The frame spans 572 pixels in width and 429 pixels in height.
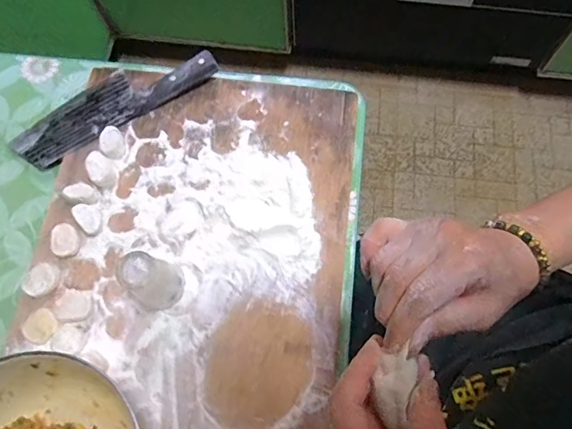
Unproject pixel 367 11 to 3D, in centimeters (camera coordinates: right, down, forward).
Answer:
(19.5, -48.4, 106.3)

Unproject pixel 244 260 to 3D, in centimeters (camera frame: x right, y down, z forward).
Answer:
(-4.7, 5.2, 52.1)

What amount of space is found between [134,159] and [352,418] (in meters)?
0.434

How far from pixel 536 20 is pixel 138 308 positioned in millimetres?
968

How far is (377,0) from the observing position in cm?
101.9

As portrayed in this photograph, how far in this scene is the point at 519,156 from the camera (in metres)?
1.113

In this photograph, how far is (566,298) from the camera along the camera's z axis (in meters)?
0.351

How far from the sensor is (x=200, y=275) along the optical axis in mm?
521

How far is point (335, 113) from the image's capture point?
0.582 m

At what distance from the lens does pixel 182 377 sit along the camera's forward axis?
0.485 m

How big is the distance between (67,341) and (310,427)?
269mm

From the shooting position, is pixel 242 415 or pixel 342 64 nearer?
pixel 242 415

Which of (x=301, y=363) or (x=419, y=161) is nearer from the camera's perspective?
(x=301, y=363)

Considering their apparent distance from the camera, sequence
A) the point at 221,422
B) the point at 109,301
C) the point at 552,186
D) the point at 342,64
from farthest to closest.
the point at 342,64 > the point at 552,186 > the point at 109,301 > the point at 221,422

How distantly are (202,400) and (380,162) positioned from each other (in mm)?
796

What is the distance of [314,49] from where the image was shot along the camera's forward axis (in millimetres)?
1228

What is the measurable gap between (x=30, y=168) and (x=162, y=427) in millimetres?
362

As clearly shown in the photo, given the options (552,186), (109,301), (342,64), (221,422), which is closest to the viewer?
(221,422)

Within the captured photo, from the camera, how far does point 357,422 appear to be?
25.0cm

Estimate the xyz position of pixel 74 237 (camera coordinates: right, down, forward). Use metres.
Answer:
(-0.241, 0.027, 0.533)

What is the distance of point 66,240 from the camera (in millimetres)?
530

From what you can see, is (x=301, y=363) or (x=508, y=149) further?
(x=508, y=149)

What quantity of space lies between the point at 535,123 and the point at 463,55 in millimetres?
258
